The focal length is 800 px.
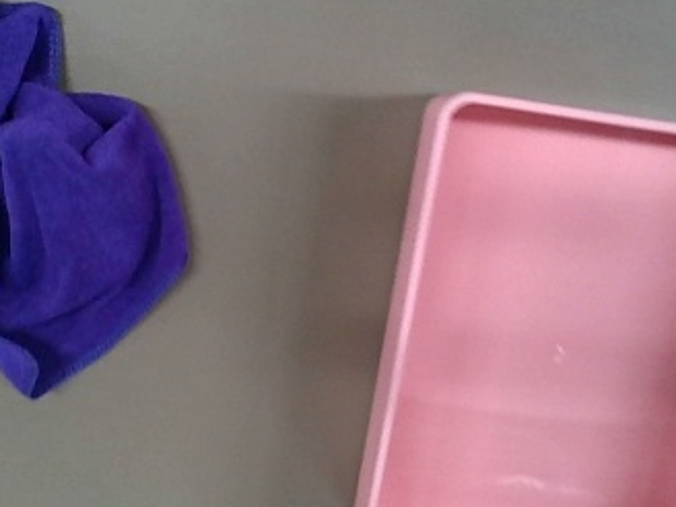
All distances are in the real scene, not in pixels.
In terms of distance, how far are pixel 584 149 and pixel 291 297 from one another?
0.20 meters

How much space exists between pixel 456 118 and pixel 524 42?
0.06 metres

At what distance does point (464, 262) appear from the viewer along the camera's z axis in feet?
1.62

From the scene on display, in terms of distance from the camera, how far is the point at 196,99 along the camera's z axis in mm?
461

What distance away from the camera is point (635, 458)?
536mm

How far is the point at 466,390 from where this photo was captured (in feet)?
1.70

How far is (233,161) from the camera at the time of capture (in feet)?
1.55

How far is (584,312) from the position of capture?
0.51 meters

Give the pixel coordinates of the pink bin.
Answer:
(396, 433)

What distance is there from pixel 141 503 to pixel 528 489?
0.26 metres

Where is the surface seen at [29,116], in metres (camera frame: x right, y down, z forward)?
(-0.171, -0.076, 0.432)

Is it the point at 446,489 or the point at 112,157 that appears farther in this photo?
the point at 446,489

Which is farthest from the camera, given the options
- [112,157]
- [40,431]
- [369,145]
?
[40,431]

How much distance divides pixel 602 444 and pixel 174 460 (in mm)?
283

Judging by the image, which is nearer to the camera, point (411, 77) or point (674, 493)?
point (411, 77)

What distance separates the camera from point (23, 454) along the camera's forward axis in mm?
521

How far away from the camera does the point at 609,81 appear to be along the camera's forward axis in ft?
1.53

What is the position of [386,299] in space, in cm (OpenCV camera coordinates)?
(3.0, 2.9, 50.0)
